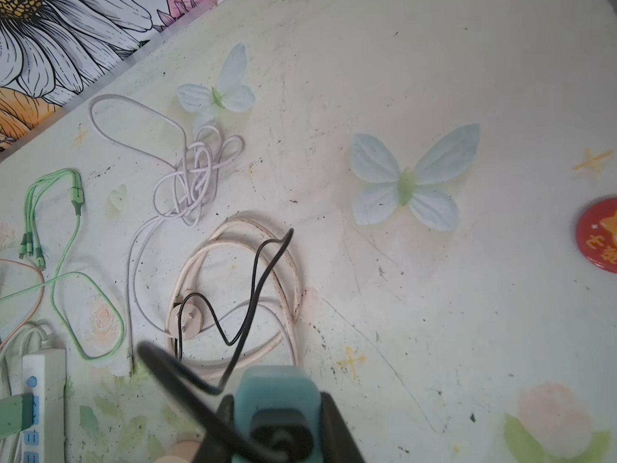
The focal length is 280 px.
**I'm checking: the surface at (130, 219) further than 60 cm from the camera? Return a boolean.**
False

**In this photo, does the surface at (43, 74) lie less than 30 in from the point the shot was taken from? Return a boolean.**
True

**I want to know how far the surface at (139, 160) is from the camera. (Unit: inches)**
14.2 in

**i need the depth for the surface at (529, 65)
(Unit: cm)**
25.2 cm

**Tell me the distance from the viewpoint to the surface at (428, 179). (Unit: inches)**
10.2 in

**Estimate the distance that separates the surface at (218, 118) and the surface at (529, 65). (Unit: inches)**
11.6 in

